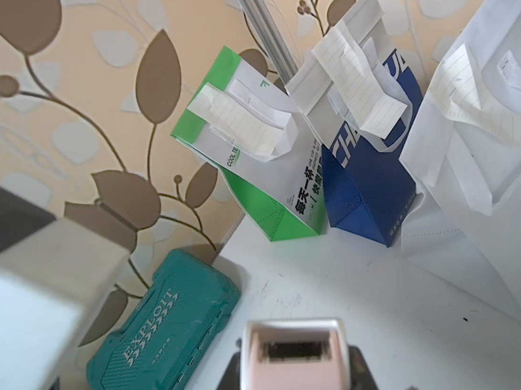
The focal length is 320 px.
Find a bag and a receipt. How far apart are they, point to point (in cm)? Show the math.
Bag: at (492, 225), depth ≈ 28.9 cm
Receipt: at (461, 95), depth ≈ 29.3 cm
Difference in the image plane ≈ 11.4 cm
Depth difference = 29.3 - 28.9 = 0.4 cm
Total distance = √(difference in the image plane² + depth difference²) = √(11.4² + 0.4²) = 11.4 cm
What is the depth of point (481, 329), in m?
0.36
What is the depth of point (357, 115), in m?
0.39
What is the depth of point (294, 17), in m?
0.66
